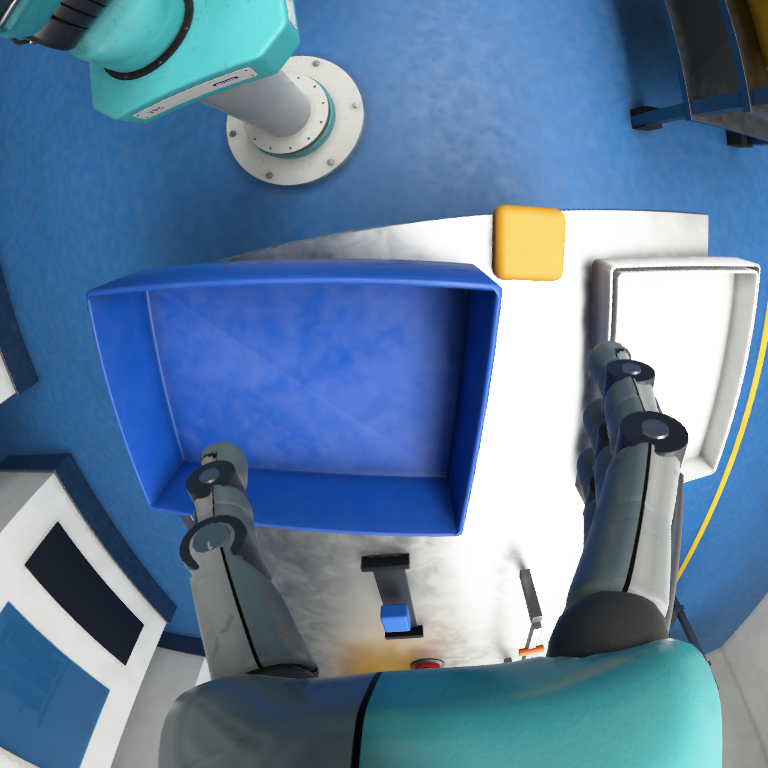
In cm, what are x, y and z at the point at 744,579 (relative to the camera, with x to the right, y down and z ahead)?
(363.2, 197.0, 237.2)

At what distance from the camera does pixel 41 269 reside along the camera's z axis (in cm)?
132.6

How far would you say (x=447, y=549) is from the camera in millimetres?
741

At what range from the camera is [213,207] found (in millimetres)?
1243

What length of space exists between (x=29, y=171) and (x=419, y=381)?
81.73 inches

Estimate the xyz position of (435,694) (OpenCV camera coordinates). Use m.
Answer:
(0.005, 0.029, 0.029)

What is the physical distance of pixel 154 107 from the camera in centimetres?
38.2

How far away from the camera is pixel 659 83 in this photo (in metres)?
0.926

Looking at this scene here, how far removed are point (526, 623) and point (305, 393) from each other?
0.881 m

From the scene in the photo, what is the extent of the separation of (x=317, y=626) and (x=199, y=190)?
4.901ft

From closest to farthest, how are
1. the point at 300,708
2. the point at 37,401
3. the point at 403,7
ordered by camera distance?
the point at 300,708
the point at 403,7
the point at 37,401

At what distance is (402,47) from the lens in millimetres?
978

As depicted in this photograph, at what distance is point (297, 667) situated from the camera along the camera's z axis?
0.054 metres

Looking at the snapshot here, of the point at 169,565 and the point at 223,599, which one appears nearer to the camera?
the point at 223,599

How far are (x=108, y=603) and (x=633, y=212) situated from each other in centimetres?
302.9

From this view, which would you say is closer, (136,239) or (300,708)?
(300,708)

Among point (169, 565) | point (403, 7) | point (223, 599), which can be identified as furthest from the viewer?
point (169, 565)

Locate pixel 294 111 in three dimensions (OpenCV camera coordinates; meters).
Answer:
(-0.241, -0.734, 0.857)

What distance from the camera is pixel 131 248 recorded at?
130.4 cm

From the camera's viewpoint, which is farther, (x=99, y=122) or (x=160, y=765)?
(x=99, y=122)

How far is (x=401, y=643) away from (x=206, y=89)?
1.297 m

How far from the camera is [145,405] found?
0.532 meters

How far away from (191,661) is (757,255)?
4760 millimetres
